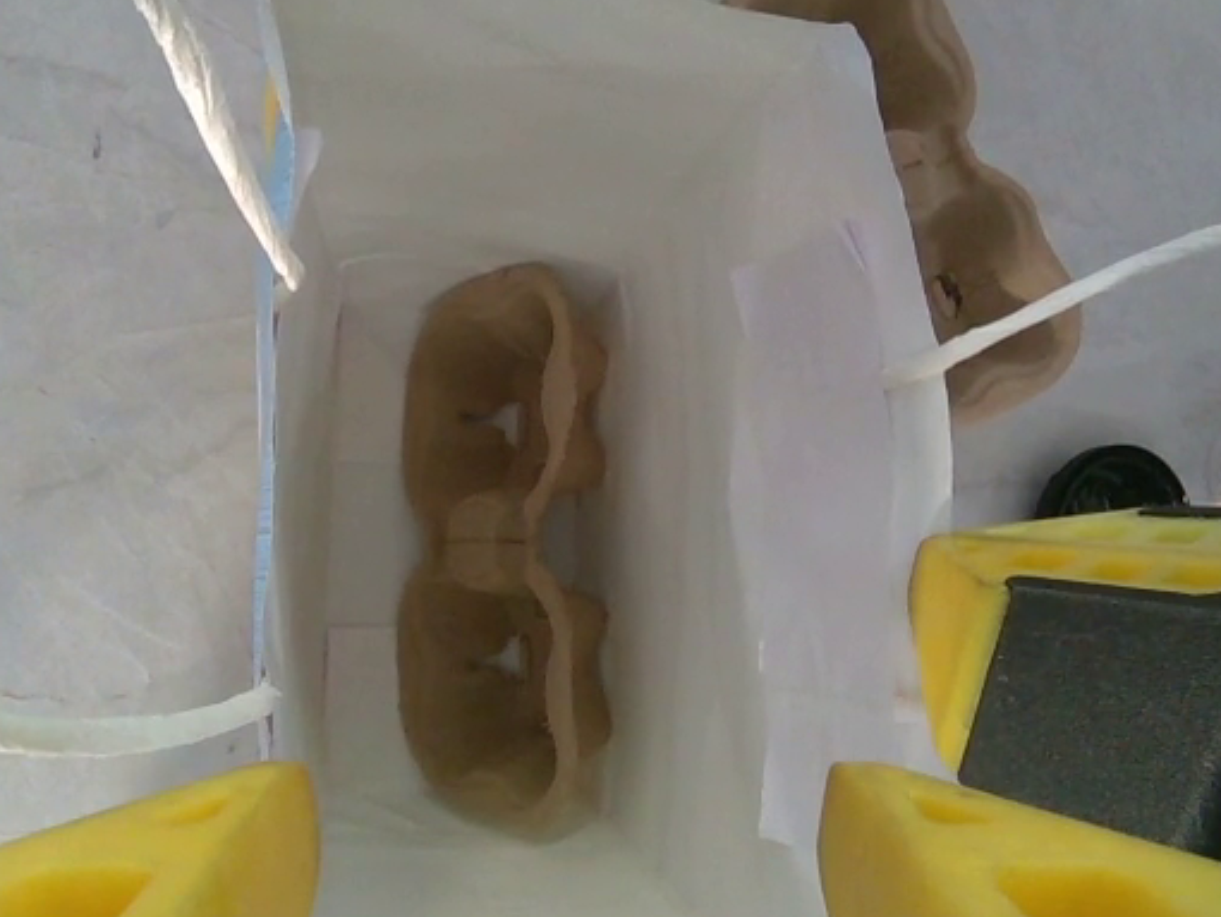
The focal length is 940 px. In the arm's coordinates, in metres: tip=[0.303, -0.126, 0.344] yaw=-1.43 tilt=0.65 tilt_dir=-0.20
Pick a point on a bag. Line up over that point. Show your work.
Bag: at (506, 101)
Going straight down, the gripper lands at: (384, 652)
Gap right in the picture: about 0.016 m
Gap up in the picture: about 0.145 m
Picture right, in the arm's axes = (cos(yaw), sin(yaw)) = (cos(-1.43), sin(-1.43)) = (0.140, -0.990)
Picture up, in the arm's axes = (-sin(yaw), cos(yaw)) = (0.990, 0.140)
Move = gap right * picture right + gap up * picture up = 0.016 * (0.140, -0.990) + 0.145 * (0.990, 0.140) = (0.146, 0.004) m
New position = tip + move = (0.303, -0.126) + (0.146, 0.004) = (0.449, -0.122) m
Distance to move = sqrt(0.146^2 + 0.004^2) = 0.146 m
Lined up before the move (within 0.02 m)? 0.146 >= 0.02, so no
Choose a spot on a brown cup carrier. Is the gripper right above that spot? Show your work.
Brown cup carrier: at (506, 731)
Going straight down, the gripper lands at: (384, 652)
Gap right in the picture: about 0.048 m
Gap up in the picture: about -0.032 m
Picture right, in the arm's axes = (cos(yaw), sin(yaw)) = (cos(-1.43), sin(-1.43)) = (0.140, -0.990)
Picture up, in the arm's axes = (-sin(yaw), cos(yaw)) = (0.990, 0.140)
Move = gap right * picture right + gap up * picture up = 0.048 * (0.140, -0.990) + (-0.032) * (0.990, 0.140) = (-0.025, -0.052) m
New position = tip + move = (0.303, -0.126) + (-0.025, -0.052) = (0.278, -0.178) m
Distance to move = sqrt((-0.025)^2 + (-0.052)^2) = 0.058 m
Lined up (within 0.02 m)? 0.058 >= 0.02, so no
